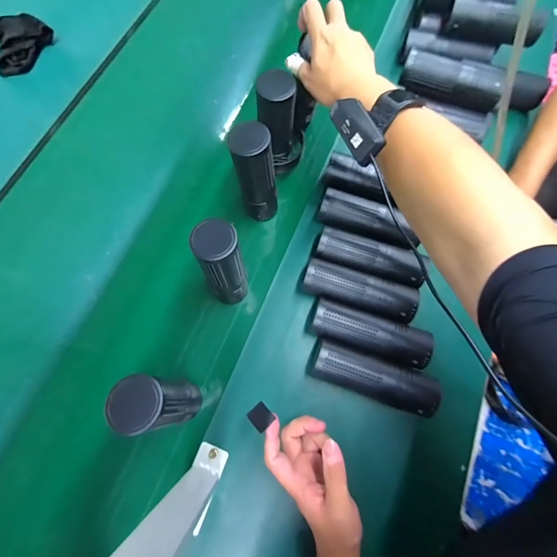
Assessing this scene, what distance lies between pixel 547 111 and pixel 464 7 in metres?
0.234

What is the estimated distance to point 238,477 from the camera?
40.6 centimetres

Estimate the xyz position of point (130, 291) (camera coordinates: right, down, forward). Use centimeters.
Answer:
(-23.1, 2.0, 47.6)

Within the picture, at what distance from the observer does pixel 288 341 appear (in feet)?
1.483

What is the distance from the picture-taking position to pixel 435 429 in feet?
1.393

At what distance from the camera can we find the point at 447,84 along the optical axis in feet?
1.649

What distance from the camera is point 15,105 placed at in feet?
2.076

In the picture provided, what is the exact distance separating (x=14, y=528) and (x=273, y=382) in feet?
1.326

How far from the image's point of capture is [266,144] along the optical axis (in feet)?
1.261

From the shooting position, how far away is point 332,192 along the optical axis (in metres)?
0.478

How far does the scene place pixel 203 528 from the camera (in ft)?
1.258

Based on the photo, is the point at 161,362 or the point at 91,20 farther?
the point at 91,20

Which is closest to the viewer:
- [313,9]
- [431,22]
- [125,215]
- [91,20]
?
[313,9]

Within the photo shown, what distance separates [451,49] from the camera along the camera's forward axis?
566 millimetres

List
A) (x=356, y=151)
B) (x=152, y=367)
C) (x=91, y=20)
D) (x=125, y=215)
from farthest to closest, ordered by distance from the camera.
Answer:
1. (x=91, y=20)
2. (x=125, y=215)
3. (x=152, y=367)
4. (x=356, y=151)

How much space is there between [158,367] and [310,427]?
0.785 feet

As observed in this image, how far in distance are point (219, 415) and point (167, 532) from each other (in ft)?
0.571

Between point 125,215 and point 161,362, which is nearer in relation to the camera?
point 161,362

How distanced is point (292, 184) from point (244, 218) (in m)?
0.129

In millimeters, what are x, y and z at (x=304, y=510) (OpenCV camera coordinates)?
(27, 245, 322)

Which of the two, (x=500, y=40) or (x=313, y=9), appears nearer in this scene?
(x=313, y=9)

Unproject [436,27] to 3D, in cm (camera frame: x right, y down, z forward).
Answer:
(31.0, -49.3, 59.8)

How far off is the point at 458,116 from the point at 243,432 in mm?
589
